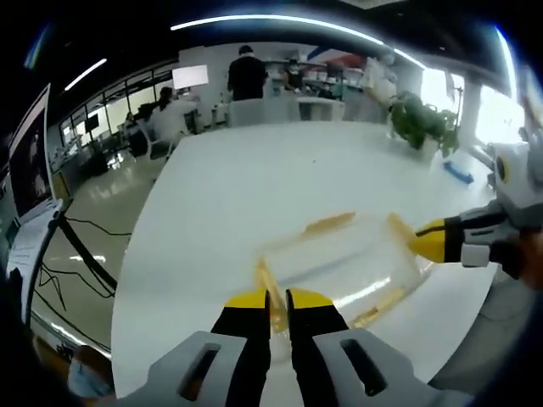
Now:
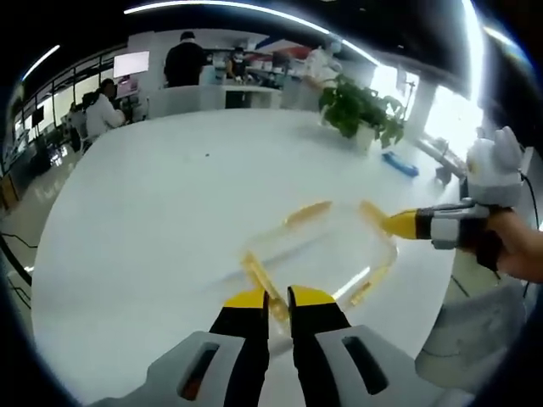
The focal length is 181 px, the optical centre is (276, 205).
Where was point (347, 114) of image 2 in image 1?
[414, 127]
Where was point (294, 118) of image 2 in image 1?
[365, 130]
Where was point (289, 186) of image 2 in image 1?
[383, 190]
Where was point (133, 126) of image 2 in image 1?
[214, 134]
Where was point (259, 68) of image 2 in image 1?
[314, 78]
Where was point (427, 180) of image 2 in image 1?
[480, 186]
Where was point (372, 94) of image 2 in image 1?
[432, 109]
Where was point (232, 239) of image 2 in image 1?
[356, 225]
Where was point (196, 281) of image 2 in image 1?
[338, 254]
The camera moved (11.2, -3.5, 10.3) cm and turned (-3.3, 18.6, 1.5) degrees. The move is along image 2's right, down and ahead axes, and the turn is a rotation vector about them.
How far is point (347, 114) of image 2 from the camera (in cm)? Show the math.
Match in image 1: (414, 127)
Lens distortion: too large to triangulate
Estimated depth: about 57.2 cm
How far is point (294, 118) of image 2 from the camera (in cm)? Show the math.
Match in image 1: (365, 130)
Lens distortion: too large to triangulate
Estimated depth: about 101.1 cm
